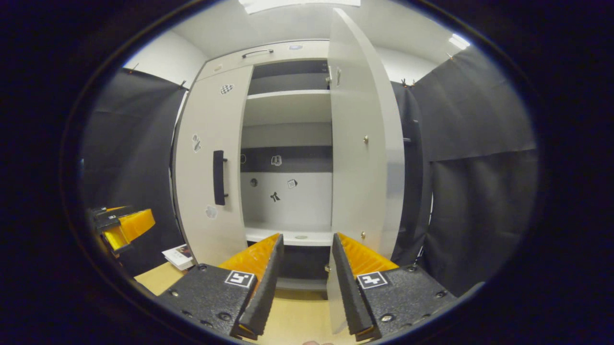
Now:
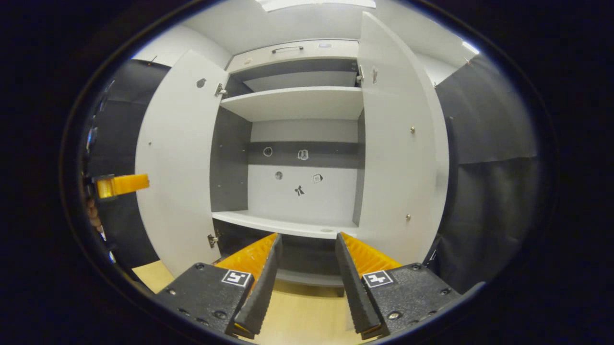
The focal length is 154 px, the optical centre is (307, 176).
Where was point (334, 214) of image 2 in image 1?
[309, 219]
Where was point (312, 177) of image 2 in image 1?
[287, 183]
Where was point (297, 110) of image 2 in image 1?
[267, 115]
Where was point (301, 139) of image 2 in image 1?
[275, 145]
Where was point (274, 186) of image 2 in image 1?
[250, 193]
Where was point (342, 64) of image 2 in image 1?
[312, 66]
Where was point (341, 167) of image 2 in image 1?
[315, 171]
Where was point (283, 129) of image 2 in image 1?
[256, 135]
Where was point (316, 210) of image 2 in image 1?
[293, 215]
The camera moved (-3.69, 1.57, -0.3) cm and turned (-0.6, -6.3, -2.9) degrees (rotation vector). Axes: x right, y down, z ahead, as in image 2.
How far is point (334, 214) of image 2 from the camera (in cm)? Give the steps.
In image 1: (309, 219)
Lens distortion: too large to triangulate
Depth ≈ 61.0 cm
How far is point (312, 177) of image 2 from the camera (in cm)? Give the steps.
In image 1: (287, 183)
Lens distortion: small
Corrected for the turn = (287, 183) rotated by (0.6, 6.3, 2.9) degrees = (304, 181)
Parallax in x = 304 - 312 = -8 px, too small to triangulate
Depth ≈ 62.2 cm
